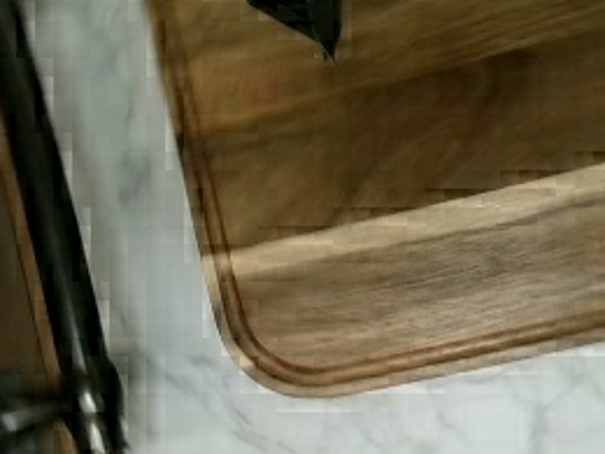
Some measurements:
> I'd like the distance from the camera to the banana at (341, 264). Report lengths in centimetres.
No banana visible
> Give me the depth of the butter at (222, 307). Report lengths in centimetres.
Not in frame
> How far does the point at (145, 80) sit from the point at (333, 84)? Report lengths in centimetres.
11.5 cm
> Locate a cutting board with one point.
(517, 217)
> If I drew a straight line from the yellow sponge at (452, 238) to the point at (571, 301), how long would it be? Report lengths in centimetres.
Can't see any yellow sponge
